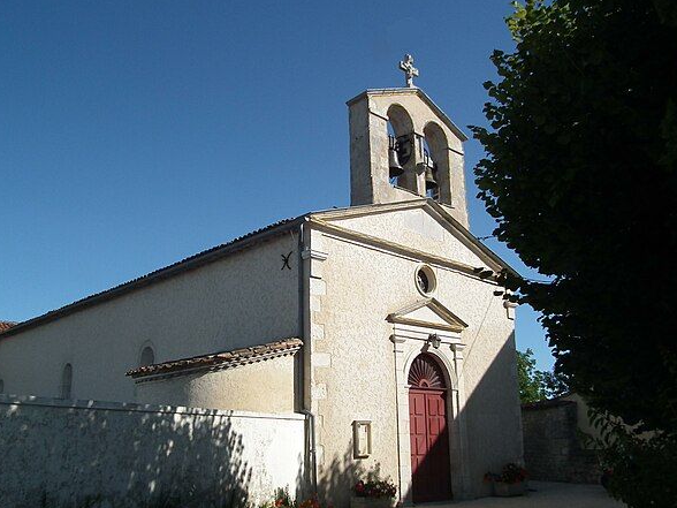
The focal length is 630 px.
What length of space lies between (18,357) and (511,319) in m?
16.3

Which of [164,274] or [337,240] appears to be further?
[164,274]

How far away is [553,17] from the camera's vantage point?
6651 millimetres

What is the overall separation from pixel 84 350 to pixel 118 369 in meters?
2.17

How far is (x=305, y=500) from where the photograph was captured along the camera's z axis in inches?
414

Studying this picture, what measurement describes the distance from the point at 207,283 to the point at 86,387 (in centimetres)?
605

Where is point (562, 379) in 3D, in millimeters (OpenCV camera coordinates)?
(2409, 1355, 6810)

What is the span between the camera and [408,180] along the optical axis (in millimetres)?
15214

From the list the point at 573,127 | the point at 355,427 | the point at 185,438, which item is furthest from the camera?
the point at 355,427

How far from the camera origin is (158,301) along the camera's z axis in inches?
607

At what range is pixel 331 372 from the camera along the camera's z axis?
38.2ft

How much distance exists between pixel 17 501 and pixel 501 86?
21.0ft

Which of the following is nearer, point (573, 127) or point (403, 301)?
point (573, 127)

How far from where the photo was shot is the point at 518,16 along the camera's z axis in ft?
22.9

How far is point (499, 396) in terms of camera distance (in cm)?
1584

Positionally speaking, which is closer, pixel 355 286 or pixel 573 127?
pixel 573 127

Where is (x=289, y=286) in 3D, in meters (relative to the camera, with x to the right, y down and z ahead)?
(-0.95, 0.63, 12.13)

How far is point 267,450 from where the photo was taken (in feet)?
32.6

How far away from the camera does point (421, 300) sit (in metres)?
14.2

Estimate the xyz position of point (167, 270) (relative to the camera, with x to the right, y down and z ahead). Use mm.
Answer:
(-4060, 387, 14834)

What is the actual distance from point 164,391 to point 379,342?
4365 millimetres

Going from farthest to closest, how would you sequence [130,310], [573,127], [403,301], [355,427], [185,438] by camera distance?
[130,310] → [403,301] → [355,427] → [185,438] → [573,127]

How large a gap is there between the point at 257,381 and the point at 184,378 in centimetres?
130
